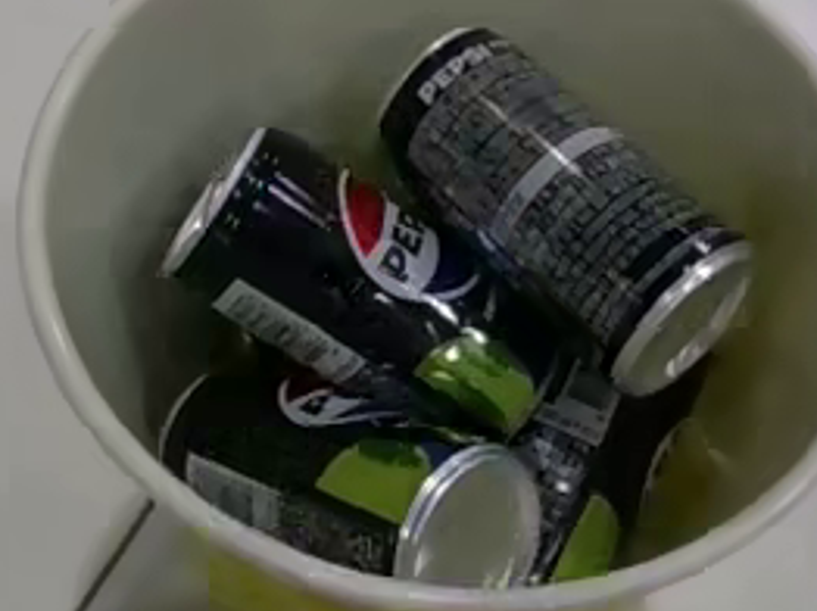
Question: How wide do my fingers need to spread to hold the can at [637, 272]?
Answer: Approximately 4.9 centimeters.

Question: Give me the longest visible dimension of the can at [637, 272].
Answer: Approximately 11.3 centimeters.

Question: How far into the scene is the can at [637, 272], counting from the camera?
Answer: Approximately 31.0 centimeters.

